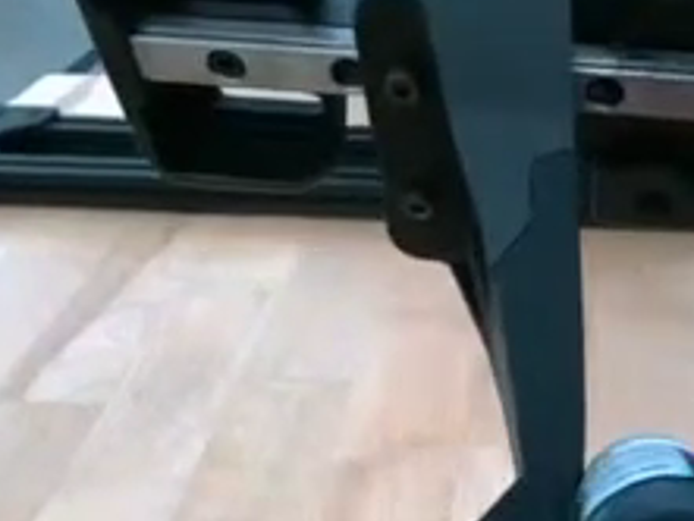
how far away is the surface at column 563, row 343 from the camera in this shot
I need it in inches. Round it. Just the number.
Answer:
5
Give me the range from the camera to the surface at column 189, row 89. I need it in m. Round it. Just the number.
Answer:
0.19
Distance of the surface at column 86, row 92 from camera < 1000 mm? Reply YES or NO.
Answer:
YES
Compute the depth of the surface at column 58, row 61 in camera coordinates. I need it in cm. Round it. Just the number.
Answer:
328
